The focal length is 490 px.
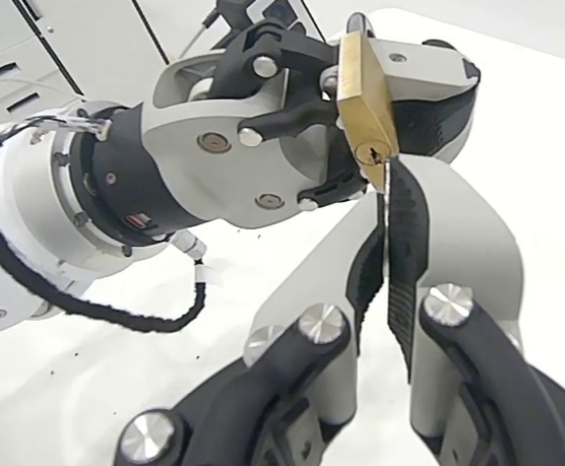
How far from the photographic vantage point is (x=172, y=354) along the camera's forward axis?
0.389 metres

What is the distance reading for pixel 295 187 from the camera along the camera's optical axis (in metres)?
0.198

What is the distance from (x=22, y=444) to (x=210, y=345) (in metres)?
0.159

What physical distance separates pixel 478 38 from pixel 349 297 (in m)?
0.509

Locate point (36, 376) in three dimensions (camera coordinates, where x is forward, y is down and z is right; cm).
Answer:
(43.2, 11.5, -20.0)

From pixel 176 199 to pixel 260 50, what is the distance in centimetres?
7.3

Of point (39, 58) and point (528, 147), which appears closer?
point (528, 147)

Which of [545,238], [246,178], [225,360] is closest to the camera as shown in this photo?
[246,178]

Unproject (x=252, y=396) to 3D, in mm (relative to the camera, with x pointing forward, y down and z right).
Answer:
(80, 25, -4)

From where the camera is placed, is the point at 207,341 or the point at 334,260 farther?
the point at 207,341

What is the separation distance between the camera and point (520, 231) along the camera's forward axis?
33.3cm

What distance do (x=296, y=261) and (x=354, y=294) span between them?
11.96 inches

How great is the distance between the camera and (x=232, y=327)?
15.07 inches

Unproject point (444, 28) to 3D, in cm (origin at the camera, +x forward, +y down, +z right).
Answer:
(53.6, -24.6, 19.3)

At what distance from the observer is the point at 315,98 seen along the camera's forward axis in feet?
0.574

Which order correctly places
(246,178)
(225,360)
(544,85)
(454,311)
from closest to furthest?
(454,311) → (246,178) → (225,360) → (544,85)

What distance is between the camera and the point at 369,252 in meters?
0.103

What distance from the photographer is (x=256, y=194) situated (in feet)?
0.666

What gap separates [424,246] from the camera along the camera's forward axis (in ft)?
0.312

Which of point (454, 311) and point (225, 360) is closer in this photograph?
point (454, 311)

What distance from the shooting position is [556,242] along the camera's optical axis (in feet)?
1.038

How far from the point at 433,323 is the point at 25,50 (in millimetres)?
2071

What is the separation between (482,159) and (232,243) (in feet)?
0.752
